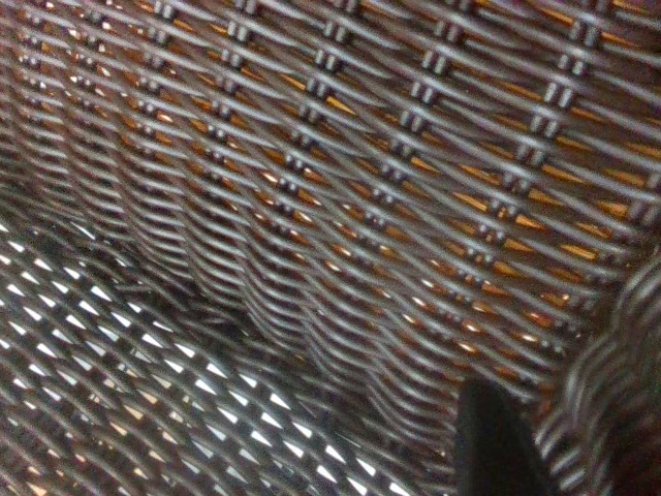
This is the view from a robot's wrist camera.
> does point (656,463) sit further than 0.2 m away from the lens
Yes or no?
no
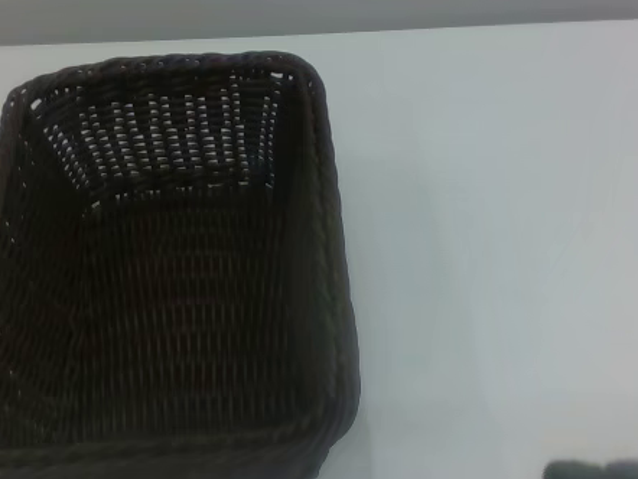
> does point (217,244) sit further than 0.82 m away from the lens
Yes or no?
no
